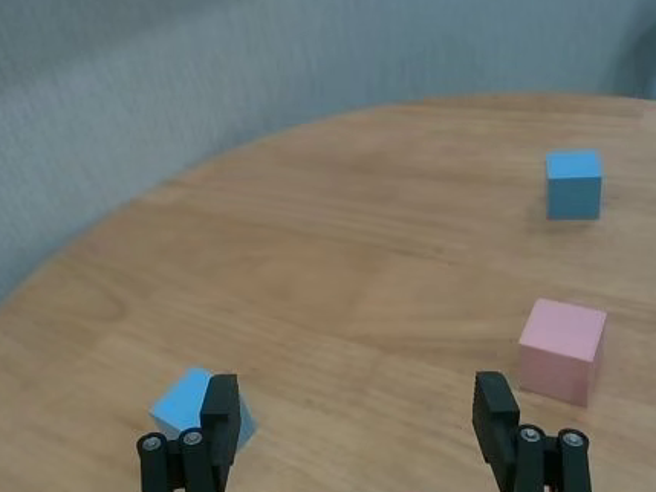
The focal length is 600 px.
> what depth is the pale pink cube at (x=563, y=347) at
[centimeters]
25.4cm.
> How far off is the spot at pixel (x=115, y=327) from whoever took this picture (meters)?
The spot at pixel (x=115, y=327) sits about 0.367m away.
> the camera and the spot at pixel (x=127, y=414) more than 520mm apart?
No.
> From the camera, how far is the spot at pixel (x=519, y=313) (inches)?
I'd estimate 12.4in.
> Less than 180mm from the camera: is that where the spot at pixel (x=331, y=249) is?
No.
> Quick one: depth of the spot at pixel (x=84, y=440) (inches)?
It's about 11.9in away.
